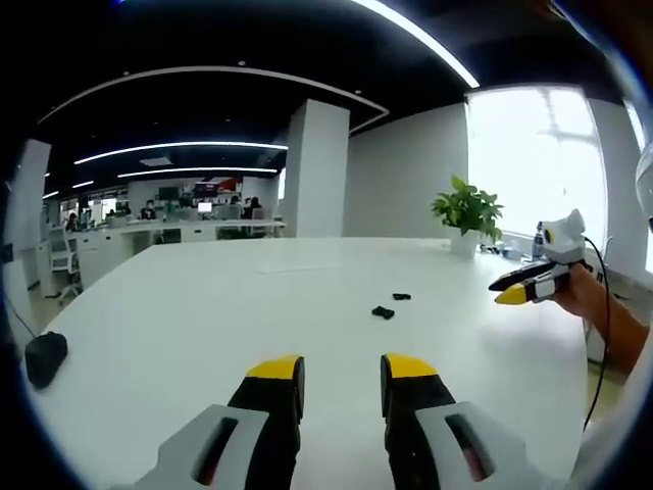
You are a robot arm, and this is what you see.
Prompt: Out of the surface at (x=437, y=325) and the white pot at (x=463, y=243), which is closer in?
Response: surface at (x=437, y=325)

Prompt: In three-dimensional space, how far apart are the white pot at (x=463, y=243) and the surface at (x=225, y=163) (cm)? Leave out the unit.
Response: 602.1

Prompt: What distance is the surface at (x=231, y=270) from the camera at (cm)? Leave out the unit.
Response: 47.5

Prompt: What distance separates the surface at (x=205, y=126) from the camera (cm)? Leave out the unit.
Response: 302.0

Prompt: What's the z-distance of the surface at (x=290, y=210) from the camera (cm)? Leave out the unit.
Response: 294.2

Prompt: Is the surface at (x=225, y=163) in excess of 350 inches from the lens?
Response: no

